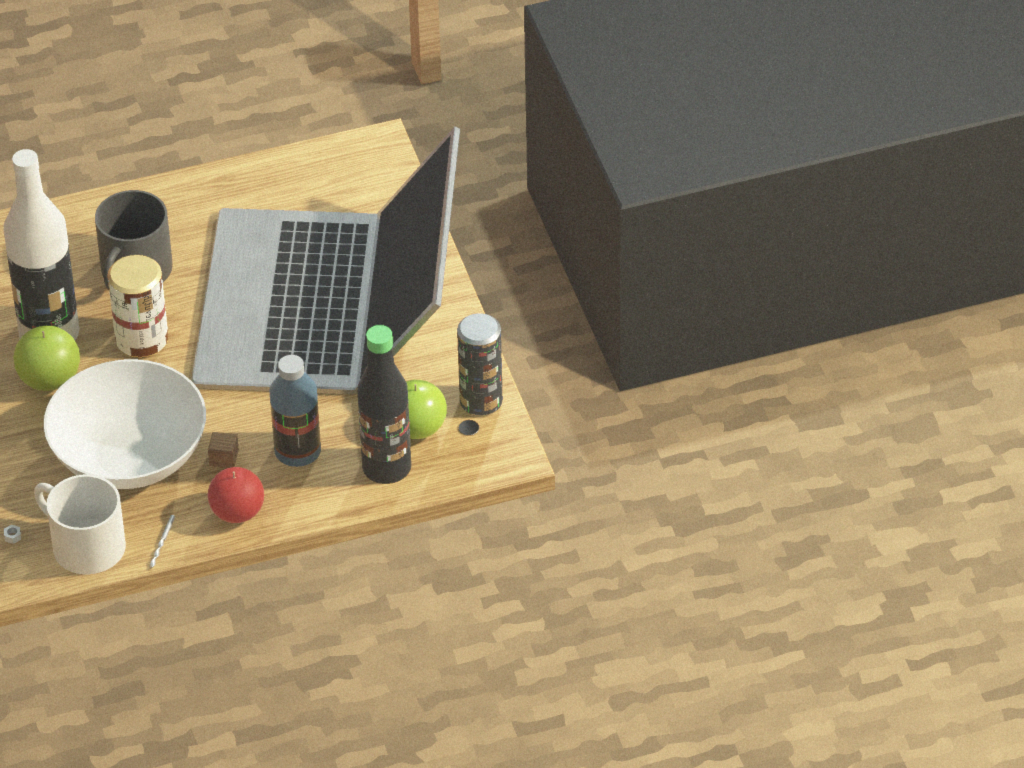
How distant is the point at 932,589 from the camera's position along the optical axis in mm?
6151

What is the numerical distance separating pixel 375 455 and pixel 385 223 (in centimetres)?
40.8

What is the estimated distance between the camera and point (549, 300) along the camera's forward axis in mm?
6557

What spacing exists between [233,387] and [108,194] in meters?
0.390

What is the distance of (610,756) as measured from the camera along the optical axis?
5.955 m

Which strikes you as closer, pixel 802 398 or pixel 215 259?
pixel 215 259

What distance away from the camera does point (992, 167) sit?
6319 mm

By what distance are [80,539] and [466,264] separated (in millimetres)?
1685

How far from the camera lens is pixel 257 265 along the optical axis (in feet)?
17.725

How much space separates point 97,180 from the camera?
6752 mm

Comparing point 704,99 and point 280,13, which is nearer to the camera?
point 704,99

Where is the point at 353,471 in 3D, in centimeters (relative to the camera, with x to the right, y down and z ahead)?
(-19.2, 10.6, 517.9)

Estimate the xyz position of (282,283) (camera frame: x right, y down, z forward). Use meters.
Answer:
(-0.289, -0.127, 5.379)

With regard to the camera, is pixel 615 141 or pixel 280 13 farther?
pixel 280 13

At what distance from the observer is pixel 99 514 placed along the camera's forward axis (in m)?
5.119

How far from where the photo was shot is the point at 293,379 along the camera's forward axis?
5.092m

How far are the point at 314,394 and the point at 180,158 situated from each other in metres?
1.729
